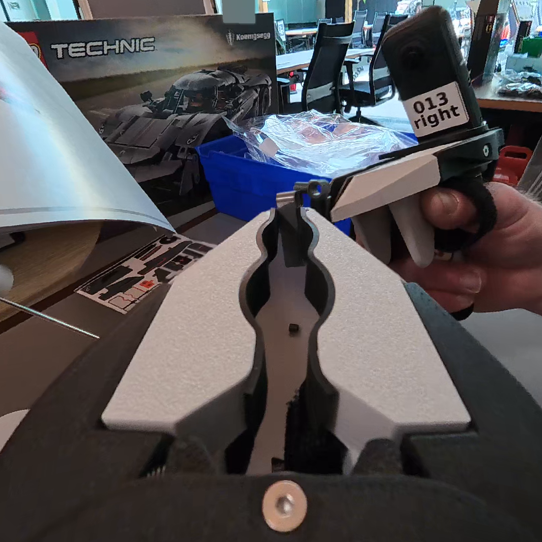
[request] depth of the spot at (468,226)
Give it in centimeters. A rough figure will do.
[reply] about 19 cm
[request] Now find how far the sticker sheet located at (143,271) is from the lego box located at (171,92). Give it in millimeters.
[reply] about 248 mm
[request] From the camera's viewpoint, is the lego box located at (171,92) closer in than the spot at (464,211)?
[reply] no
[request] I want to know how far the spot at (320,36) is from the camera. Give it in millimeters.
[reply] about 1979 mm
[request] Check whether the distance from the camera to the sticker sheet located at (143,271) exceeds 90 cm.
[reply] no
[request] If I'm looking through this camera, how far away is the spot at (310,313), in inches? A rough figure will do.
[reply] about 14 in
